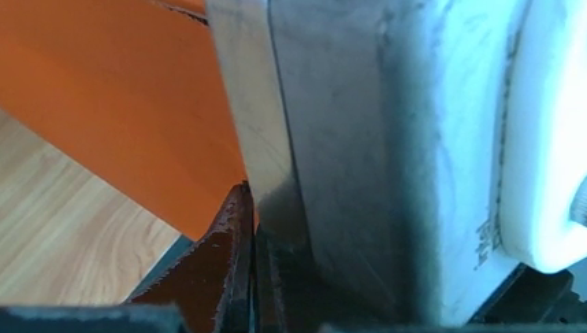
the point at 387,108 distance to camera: 1.7 inches.
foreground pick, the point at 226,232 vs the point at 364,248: The point at 364,248.
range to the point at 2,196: 12.0 inches.
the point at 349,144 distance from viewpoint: 2.0 inches.
